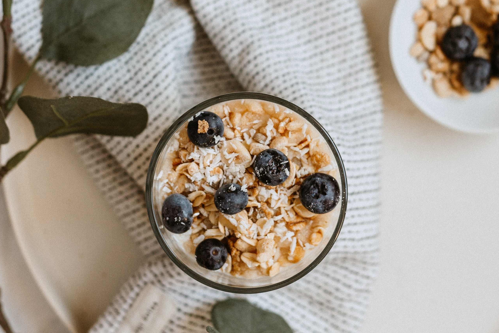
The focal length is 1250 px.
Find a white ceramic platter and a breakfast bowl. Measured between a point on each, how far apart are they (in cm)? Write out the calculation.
White ceramic platter: pixel (430, 171), depth ~ 54.6 cm
Breakfast bowl: pixel (247, 192), depth ~ 46.7 cm
Gap across the image ~ 7.8 cm
Depth gap = 54.6 - 46.7 = 7.9 cm
Total distance = sqrt(gap across the image**2 + depth gap**2) = sqrt(7.8**2 + 7.9**2) = 11.1 cm
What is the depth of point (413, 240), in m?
0.55
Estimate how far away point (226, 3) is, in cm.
52.7
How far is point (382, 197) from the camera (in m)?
0.55
